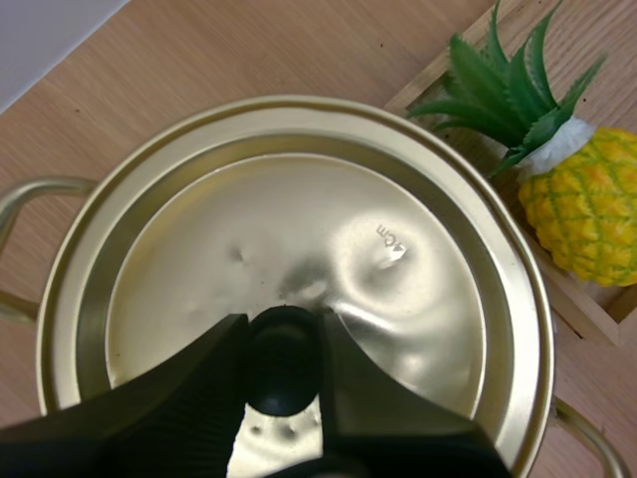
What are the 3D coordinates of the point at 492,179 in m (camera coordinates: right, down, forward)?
(0.085, -0.030, 0.196)

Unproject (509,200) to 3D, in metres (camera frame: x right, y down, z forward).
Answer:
(0.092, -0.019, 0.193)

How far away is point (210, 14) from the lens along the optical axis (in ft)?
0.701

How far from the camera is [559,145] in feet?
0.500

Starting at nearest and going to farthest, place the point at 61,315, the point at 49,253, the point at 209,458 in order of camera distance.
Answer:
the point at 209,458, the point at 61,315, the point at 49,253

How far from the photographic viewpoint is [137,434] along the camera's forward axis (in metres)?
0.060

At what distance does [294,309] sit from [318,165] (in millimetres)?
51

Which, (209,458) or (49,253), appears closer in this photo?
(209,458)

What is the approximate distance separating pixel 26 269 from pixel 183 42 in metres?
0.149

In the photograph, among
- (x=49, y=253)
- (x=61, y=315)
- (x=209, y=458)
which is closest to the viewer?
(x=209, y=458)

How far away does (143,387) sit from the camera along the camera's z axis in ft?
0.251

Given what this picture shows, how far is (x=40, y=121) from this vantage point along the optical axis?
0.208 meters

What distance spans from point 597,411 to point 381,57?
22.4cm

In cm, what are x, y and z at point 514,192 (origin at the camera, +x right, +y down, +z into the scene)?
(9.4, -2.3, 19.3)

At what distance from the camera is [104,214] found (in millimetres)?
132

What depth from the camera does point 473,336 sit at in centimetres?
13.5

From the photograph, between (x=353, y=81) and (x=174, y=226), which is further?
(x=353, y=81)

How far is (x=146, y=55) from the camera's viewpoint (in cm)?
21.1

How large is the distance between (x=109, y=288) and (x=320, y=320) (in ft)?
0.250

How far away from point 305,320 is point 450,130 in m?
0.135

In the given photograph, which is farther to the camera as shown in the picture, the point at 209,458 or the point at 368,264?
the point at 368,264

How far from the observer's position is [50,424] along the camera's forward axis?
60 millimetres

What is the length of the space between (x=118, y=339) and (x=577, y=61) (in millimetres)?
257
